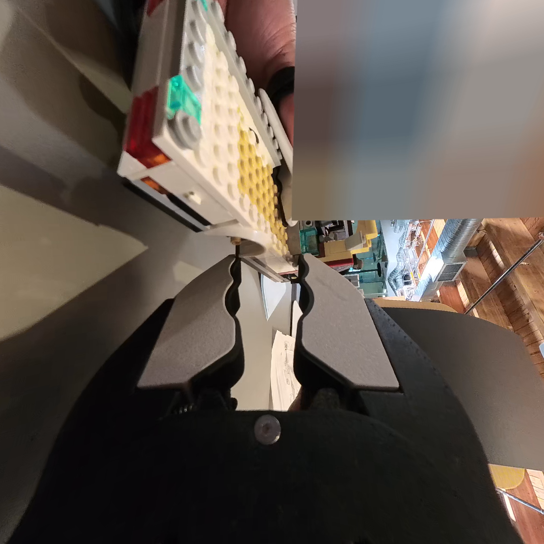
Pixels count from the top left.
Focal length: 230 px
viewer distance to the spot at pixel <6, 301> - 3.2 in.
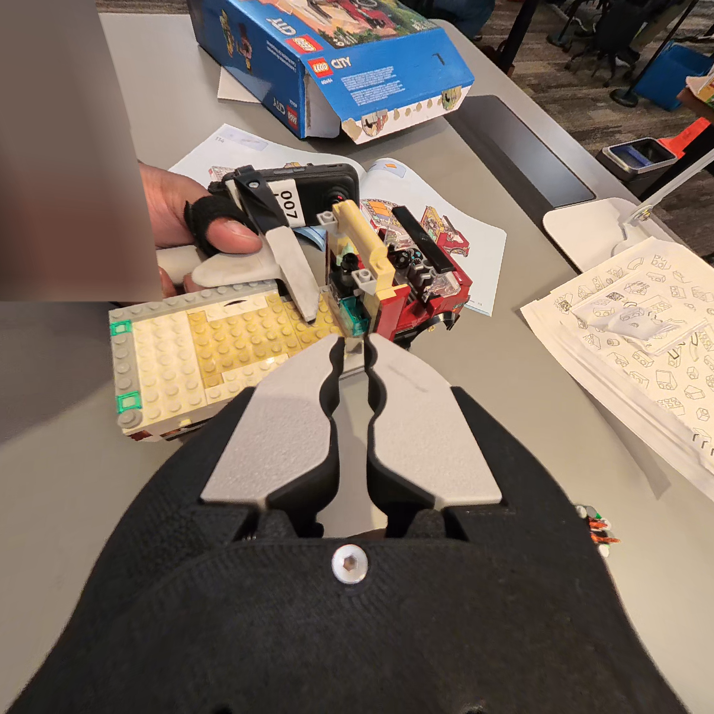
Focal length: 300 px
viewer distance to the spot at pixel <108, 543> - 2.2 in.
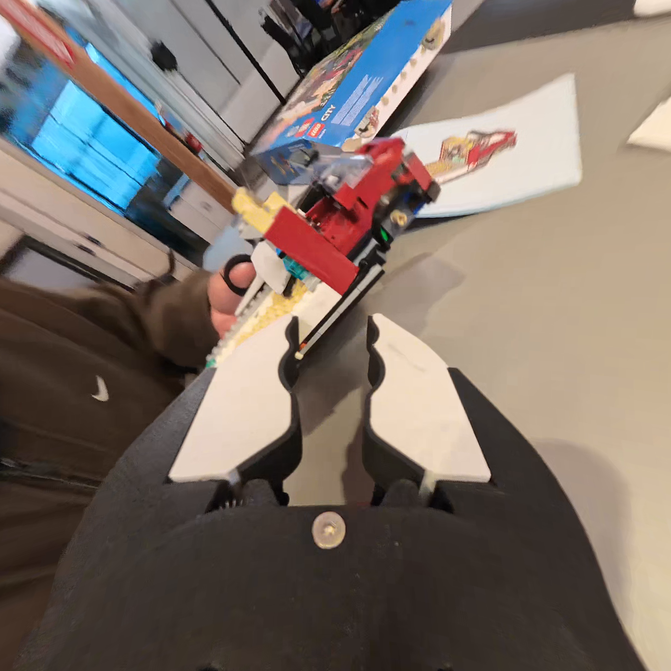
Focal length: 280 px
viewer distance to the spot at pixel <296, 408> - 3.1 in.
